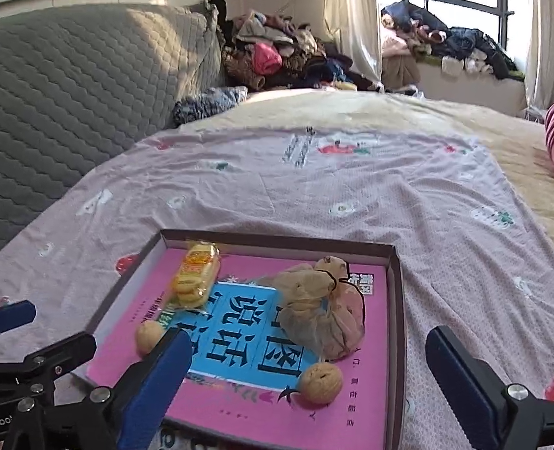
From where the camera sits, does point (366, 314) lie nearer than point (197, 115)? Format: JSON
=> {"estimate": true}
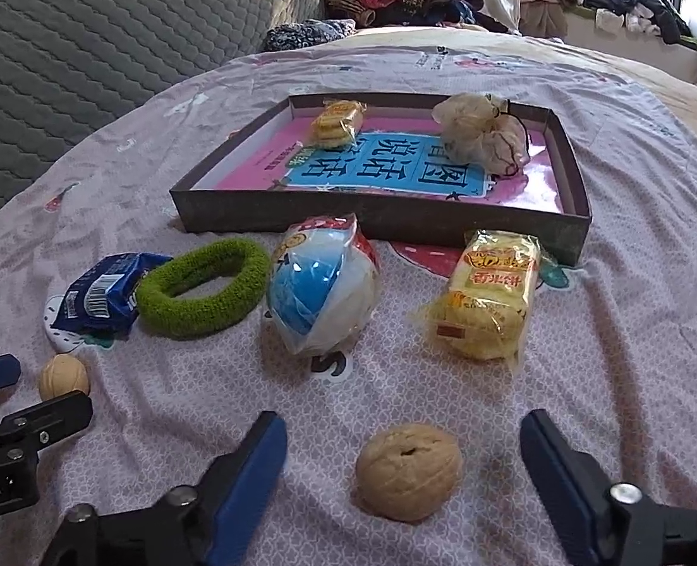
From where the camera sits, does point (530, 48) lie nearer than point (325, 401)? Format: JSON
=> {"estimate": false}
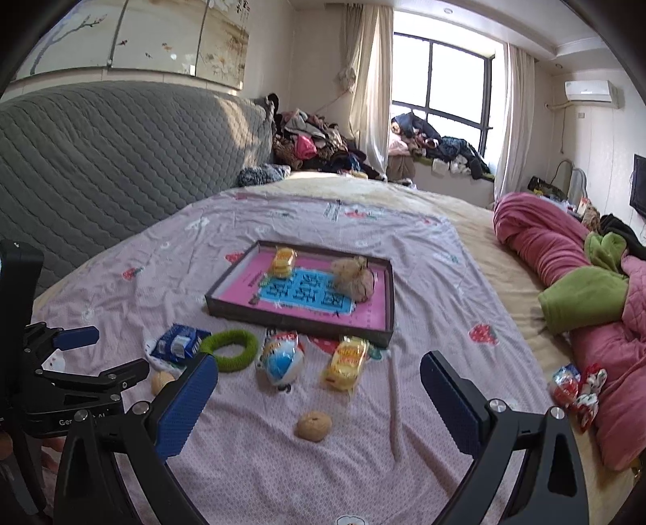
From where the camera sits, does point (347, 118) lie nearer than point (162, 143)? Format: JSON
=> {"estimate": false}
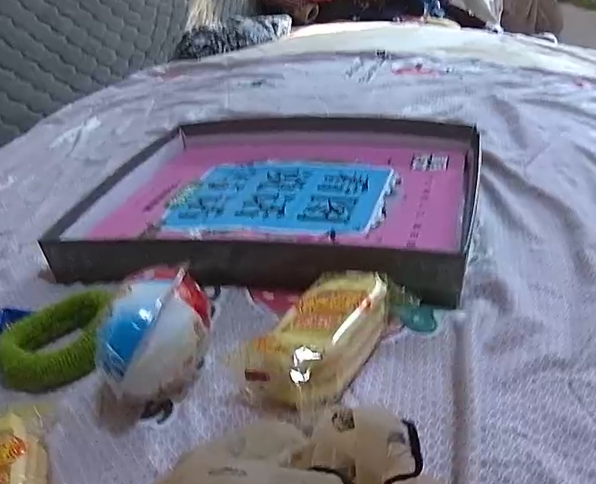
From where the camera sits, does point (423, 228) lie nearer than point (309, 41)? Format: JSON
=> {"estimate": true}
